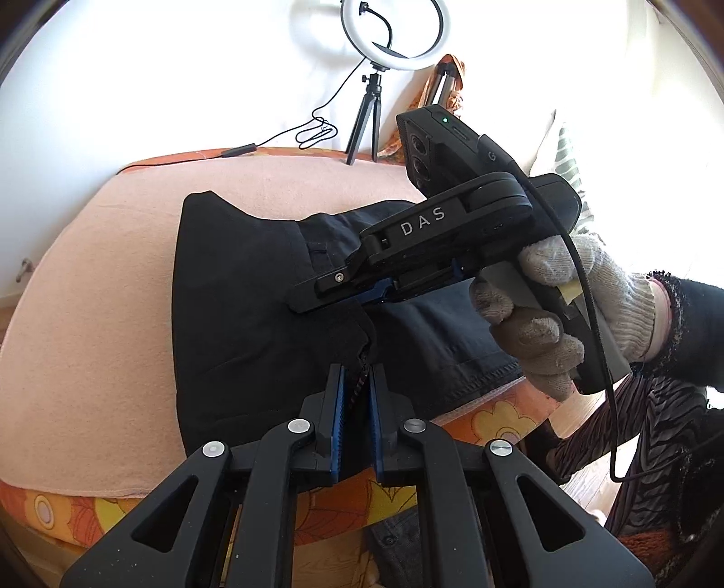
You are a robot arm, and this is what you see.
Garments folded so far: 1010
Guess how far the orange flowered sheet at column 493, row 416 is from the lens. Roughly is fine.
~178 mm
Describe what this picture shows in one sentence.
A gloved hand holds a black gripper device marked DAS over dark clothing laid on a pink cloth, with another gripper's jaws in the foreground and a ring light at the back.
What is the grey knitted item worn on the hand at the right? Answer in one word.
Glove
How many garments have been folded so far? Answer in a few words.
1010 garments
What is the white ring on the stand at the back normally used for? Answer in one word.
Lighting
